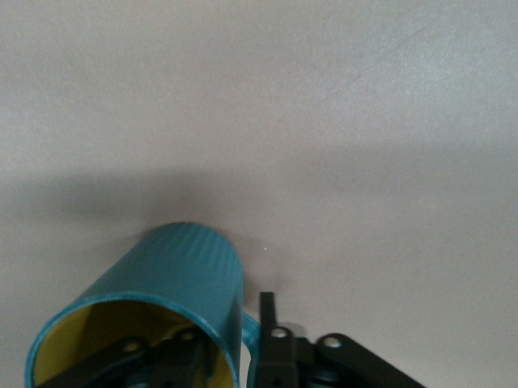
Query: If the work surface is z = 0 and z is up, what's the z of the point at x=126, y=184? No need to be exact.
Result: 0 centimetres
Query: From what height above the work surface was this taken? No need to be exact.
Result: 19 centimetres
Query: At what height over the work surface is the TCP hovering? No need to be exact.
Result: 5 centimetres
